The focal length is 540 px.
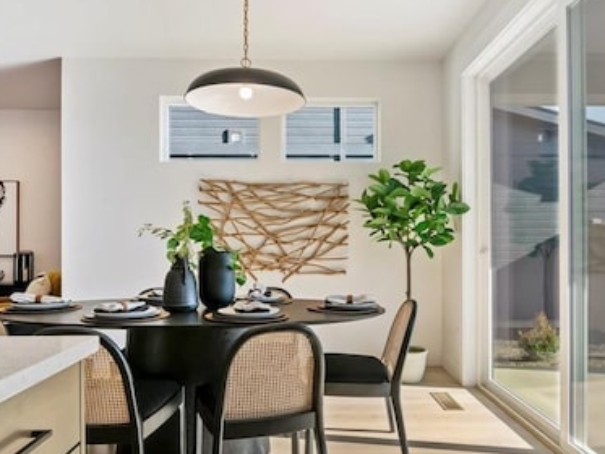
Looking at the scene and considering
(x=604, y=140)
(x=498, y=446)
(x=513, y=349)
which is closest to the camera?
(x=604, y=140)

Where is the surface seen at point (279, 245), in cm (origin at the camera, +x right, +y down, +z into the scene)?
(-19, 16, 468)

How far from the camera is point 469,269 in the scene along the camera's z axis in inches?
159

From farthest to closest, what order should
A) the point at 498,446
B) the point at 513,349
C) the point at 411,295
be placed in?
the point at 411,295 > the point at 513,349 > the point at 498,446

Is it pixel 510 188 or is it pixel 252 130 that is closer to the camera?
pixel 510 188

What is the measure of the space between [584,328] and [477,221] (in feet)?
5.25

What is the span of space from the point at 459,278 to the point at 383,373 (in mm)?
1925

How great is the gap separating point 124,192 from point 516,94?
10.5 feet

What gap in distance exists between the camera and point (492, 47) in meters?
3.48

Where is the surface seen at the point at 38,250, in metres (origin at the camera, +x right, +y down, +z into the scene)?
(-3.00, 0.27, 6.26)

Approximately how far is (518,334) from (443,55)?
2435 millimetres

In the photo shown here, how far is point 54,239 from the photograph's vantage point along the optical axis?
6.28 metres

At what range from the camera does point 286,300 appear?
2911mm

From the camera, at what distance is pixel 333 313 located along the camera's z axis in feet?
7.77

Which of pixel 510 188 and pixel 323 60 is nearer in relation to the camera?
pixel 510 188

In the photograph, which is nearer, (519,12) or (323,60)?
(519,12)

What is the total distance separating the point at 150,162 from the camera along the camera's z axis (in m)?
4.69

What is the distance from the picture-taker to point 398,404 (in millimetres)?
2428

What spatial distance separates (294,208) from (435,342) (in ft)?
5.55

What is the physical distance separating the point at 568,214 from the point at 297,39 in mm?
2488

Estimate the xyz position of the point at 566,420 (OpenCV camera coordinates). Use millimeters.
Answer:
(1289, 944, 2600)

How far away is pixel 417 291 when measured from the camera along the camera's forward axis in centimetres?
467

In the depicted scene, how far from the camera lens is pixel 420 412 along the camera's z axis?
3.36m
